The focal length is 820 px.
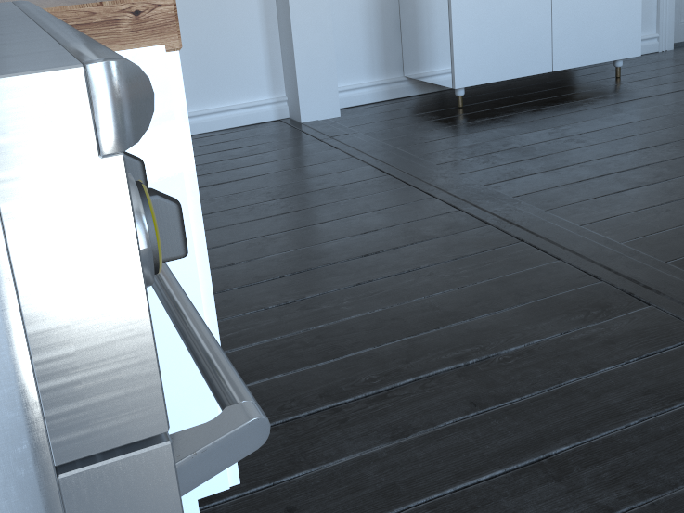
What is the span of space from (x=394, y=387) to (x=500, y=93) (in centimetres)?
303

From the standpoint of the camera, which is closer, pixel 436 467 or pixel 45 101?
pixel 45 101

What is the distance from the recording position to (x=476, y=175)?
3.10m

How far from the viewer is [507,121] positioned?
12.7 ft

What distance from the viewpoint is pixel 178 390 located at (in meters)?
1.19

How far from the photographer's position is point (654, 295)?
2061 mm

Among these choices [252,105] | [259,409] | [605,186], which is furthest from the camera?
[252,105]

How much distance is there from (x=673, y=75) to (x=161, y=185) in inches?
161

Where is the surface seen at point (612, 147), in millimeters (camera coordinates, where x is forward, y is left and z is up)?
(3291, -1089, 439)

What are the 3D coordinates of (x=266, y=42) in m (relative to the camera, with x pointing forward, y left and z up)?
(4.18, 0.39, 1.12)

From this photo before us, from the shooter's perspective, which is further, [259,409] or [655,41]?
[655,41]

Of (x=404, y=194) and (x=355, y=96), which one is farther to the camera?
(x=355, y=96)

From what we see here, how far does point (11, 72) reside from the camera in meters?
0.33

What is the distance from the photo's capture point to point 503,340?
75.2 inches

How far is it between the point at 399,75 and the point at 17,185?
14.3 ft

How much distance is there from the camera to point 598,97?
163 inches

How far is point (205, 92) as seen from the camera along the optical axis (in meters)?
4.13

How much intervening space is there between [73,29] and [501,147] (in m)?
3.06

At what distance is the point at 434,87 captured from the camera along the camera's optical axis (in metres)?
4.64

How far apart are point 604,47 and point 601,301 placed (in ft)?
9.02

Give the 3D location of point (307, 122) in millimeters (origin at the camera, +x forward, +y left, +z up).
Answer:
(4174, 177, 690)

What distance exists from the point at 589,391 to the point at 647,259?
0.71m

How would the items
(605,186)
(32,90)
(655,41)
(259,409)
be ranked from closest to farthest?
(32,90) → (259,409) → (605,186) → (655,41)
